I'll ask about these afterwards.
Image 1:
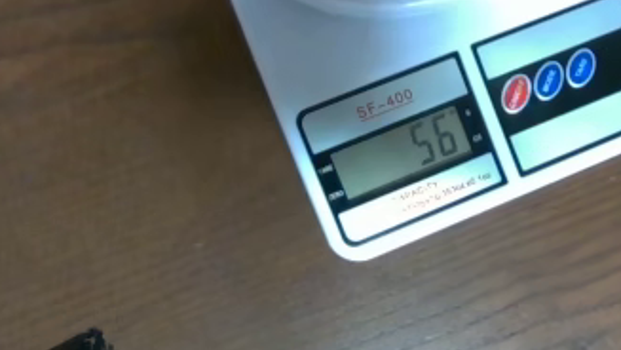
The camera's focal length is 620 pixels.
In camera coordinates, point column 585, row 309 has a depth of 24.9 cm.
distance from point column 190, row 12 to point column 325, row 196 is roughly 9.8 cm
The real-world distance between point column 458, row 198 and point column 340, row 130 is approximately 5.4 cm.
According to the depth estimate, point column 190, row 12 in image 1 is 26.7 cm from the camera.
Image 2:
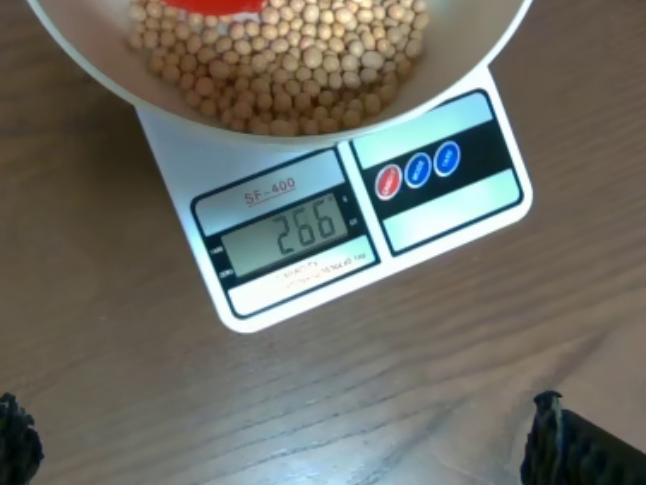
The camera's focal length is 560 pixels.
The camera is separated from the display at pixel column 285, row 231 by 24.0 cm.
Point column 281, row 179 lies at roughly 24.0 cm from the camera.
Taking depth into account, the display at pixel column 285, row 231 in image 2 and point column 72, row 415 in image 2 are 12.4 cm apart.
